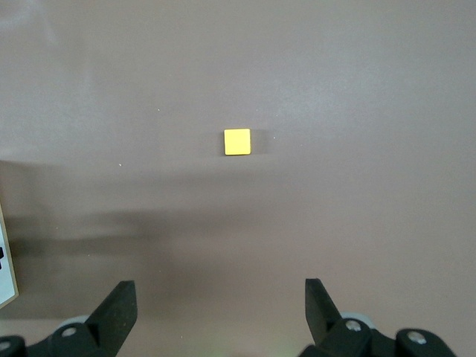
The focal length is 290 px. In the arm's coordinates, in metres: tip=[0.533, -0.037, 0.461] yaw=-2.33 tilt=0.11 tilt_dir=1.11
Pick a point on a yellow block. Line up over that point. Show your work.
Yellow block: at (236, 137)
Where the gripper would land: (256, 174)
Gap right in the image ≈ -0.038 m
Gap up in the image ≈ 0.080 m
Image right, in the arm's axes = (cos(yaw), sin(yaw)) = (cos(-2.33), sin(-2.33)) = (-0.688, -0.725)
Image up, in the arm's axes = (-sin(yaw), cos(yaw)) = (0.725, -0.688)
Move = gap right × image right + gap up × image up = -0.038 × (-0.688, -0.725) + 0.080 × (0.725, -0.688) = (0.084, -0.027) m
Goal = tip + move = (0.533, -0.037) + (0.084, -0.027) = (0.617, -0.064) m
Length of the move = √(0.084² + (-0.027)²) = 0.088 m
Lined up before the move (within 0.02 m)? 0.088 ≥ 0.02, so no
